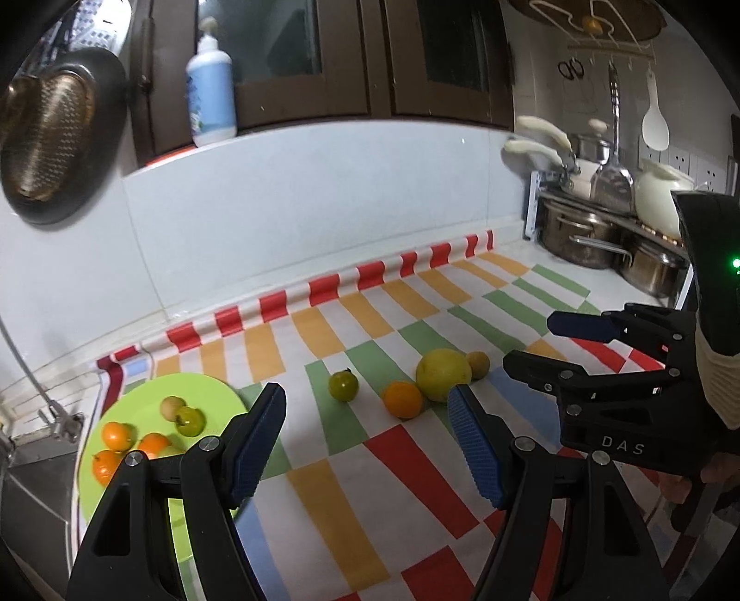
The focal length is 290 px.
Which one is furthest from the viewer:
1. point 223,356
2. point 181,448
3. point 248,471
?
point 223,356

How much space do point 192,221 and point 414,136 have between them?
0.334 metres

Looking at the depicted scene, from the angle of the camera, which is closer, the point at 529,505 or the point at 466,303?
the point at 529,505

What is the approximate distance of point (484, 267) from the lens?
464 mm

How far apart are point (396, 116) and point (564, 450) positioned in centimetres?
52.1

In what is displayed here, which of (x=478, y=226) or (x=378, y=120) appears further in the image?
(x=478, y=226)

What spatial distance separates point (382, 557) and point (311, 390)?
6.78 inches

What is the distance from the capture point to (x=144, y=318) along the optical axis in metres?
0.304

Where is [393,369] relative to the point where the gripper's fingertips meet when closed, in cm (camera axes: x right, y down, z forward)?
(2.8, 2.2, 15.7)

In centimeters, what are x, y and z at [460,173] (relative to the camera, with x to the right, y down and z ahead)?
(16.6, -24.9, 43.7)

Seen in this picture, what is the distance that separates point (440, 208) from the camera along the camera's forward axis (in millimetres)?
455

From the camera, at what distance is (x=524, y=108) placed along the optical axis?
1.518 feet

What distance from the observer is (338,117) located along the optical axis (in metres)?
0.362

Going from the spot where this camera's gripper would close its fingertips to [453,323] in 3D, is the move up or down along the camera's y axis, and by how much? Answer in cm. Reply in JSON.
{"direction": "up", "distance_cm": 2.3}

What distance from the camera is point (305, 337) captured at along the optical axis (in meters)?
0.343

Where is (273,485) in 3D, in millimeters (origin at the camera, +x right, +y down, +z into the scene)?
(-73, 134, 186)

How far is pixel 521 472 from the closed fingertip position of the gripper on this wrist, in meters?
0.082

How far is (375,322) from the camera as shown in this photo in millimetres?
358

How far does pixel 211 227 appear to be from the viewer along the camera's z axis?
0.303 metres

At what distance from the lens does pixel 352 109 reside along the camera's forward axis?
0.365m

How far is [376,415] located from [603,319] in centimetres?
19.9

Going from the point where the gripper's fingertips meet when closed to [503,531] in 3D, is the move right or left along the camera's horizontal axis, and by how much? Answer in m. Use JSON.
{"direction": "right", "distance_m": 0.032}

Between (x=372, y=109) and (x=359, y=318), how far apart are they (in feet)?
1.115

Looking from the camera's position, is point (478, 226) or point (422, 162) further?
point (478, 226)

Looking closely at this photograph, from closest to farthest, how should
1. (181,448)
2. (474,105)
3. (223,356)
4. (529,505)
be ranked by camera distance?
1. (529,505)
2. (181,448)
3. (223,356)
4. (474,105)

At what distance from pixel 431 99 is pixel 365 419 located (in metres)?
0.528

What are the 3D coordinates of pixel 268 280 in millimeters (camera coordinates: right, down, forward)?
(-135, -46, 374)
